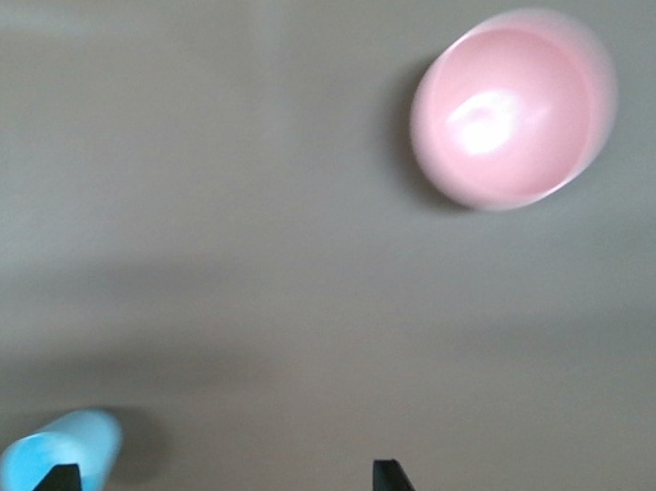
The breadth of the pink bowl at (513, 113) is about 7 inches.
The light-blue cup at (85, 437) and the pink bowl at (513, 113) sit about 17 inches from each other.
